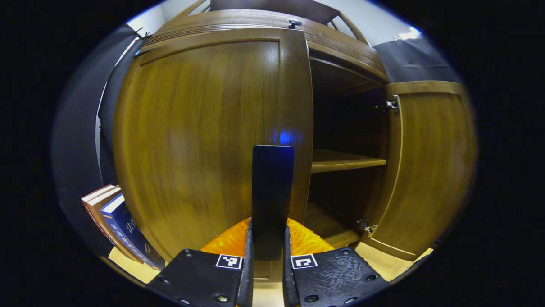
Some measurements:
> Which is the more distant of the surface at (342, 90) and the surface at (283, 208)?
The surface at (342, 90)
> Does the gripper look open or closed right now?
It looks closed around a flat, dark upright piece.
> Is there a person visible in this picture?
No, nobody is visible.
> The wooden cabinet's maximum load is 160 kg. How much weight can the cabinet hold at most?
160 kg
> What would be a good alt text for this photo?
A fisheye view from a gripper facing a wooden cabinet with its right door swung open.
